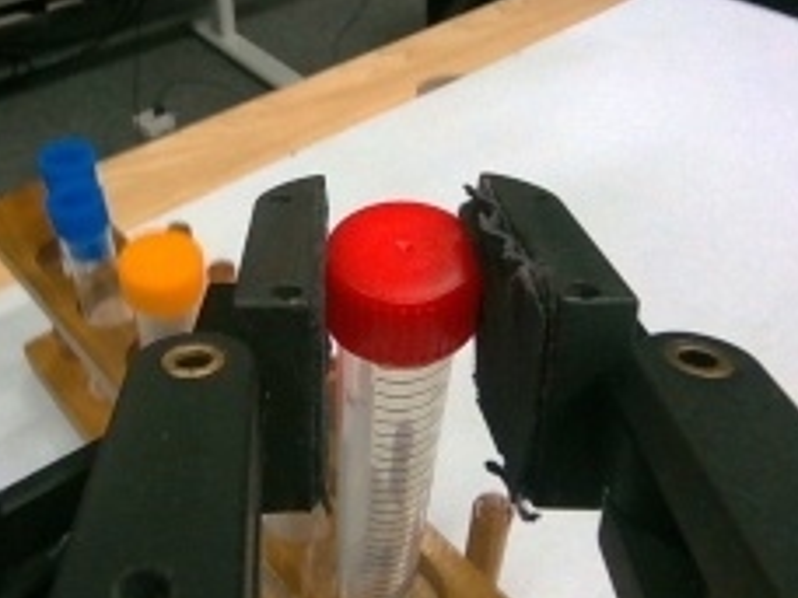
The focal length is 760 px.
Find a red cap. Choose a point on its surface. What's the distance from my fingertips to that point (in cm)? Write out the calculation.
Where the fingertips would meet: pixel (393, 268), depth ≈ 11.4 cm
Red cap: pixel (404, 267), depth ≈ 8.8 cm
Ahead = object depth - fingertip depth = 8.8 - 11.4 = -2.6 cm
Right of the fingertips ≈ -0.1 cm
Down from the fingertips ≈ -0.2 cm
Straight-line distance = √(ahead² + right² + down²) = √((-2.6)² + (-0.1)² + (-0.2)²) = 2.6 cm
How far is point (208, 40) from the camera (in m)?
1.945
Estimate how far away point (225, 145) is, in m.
0.492
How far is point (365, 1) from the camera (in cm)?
214.4
